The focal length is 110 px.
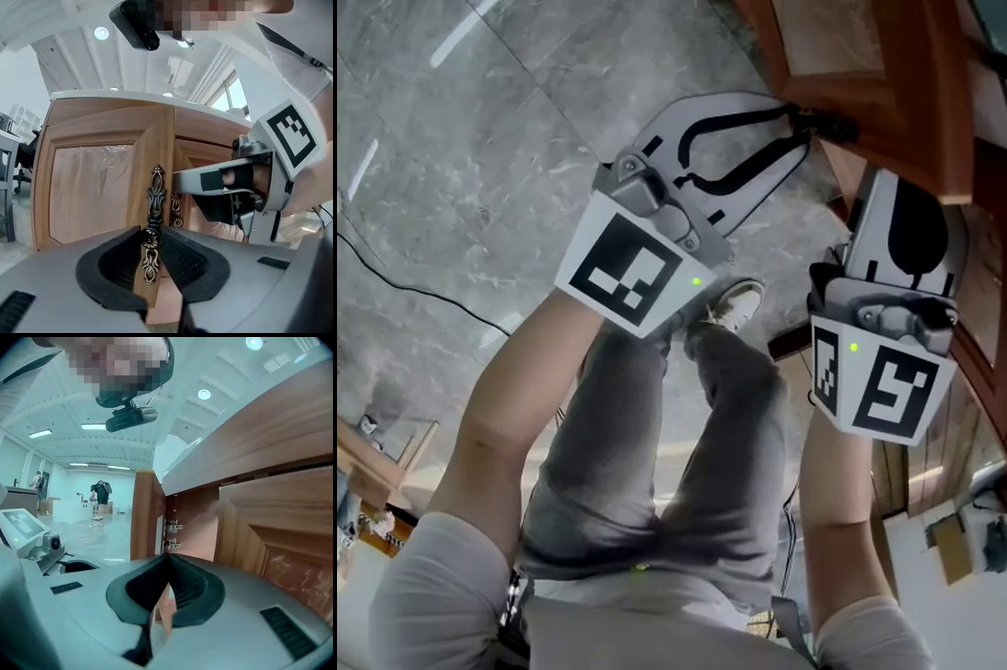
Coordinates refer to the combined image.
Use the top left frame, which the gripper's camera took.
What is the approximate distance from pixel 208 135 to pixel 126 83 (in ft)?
26.70

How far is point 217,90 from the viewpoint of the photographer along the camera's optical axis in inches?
189.19

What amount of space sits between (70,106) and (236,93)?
5419 mm

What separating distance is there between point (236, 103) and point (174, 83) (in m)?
3.31

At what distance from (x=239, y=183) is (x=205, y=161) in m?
0.13

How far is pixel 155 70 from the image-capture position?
5.21 m

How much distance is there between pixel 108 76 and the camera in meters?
5.38

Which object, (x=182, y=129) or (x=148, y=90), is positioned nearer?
(x=182, y=129)

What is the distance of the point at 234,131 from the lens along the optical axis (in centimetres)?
29.1

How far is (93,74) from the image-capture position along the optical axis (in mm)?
4964

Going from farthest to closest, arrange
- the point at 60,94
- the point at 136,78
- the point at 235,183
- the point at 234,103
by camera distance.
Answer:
the point at 136,78, the point at 234,103, the point at 60,94, the point at 235,183

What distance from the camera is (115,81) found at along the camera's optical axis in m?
5.78

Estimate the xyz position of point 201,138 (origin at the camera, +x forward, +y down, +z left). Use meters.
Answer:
(0.267, -0.068, -0.085)

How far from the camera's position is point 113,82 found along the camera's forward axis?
231.38 inches

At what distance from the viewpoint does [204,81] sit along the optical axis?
4.66 m

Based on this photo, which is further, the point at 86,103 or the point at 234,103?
the point at 234,103

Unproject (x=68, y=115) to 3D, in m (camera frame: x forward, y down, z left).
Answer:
(0.200, -0.128, 0.228)
